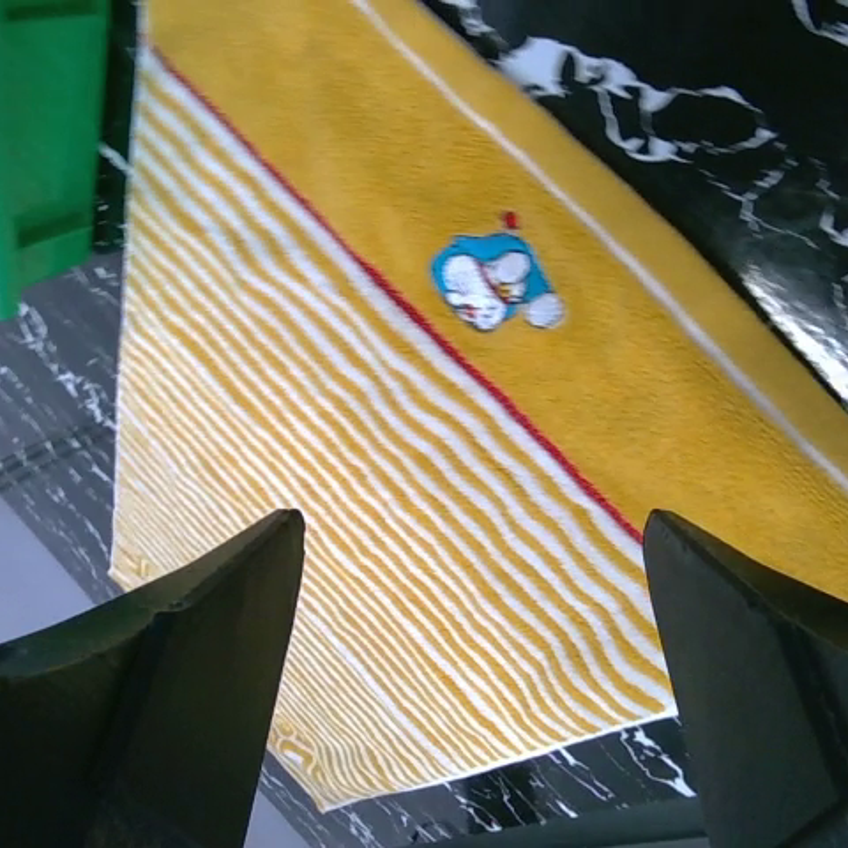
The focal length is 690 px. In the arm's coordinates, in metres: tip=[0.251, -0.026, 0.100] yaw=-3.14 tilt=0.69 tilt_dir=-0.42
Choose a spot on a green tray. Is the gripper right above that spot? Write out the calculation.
Green tray: at (32, 53)
Spot straight below the gripper: (647, 364)
Offset right in the picture ≈ -0.253 m
Offset up in the picture ≈ 0.070 m
Picture right, in the arm's axes = (cos(yaw), sin(yaw)) = (cos(-3.14), sin(-3.14)) = (-1.000, -0.002)
Picture up, in the arm's axes = (-sin(yaw), cos(yaw)) = (0.002, -1.000)
Move = offset right × picture right + offset up × picture up = -0.253 × (-1.000, -0.002) + 0.070 × (0.002, -1.000) = (0.253, -0.069) m
Goal = tip + move = (0.251, -0.026) + (0.253, -0.069) = (0.504, -0.095) m
Length of the move = √(0.253² + (-0.069)²) = 0.262 m
Lined up (within 0.02 m)? 0.262 ≥ 0.02, so no
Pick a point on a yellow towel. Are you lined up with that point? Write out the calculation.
Yellow towel: at (412, 327)
Spot straight below the gripper: (647, 364)
Offset right in the picture ≈ -0.093 m
Offset up in the picture ≈ -0.015 m, ignoring height (the point only appears above the landing spot because of the viewpoint)
Picture right, in the arm's axes = (cos(yaw), sin(yaw)) = (cos(-3.14), sin(-3.14)) = (-1.000, -0.002)
Picture up, in the arm's axes = (-sin(yaw), cos(yaw)) = (0.002, -1.000)
Move = offset right × picture right + offset up × picture up = -0.093 × (-1.000, -0.002) + (-0.015) × (0.002, -1.000) = (0.093, 0.015) m
Goal = tip + move = (0.251, -0.026) + (0.093, 0.015) = (0.344, -0.011) m
Length of the move = √(0.093² + 0.015²) = 0.094 m
Lined up (within 0.02 m)? 0.094 ≥ 0.02, so no
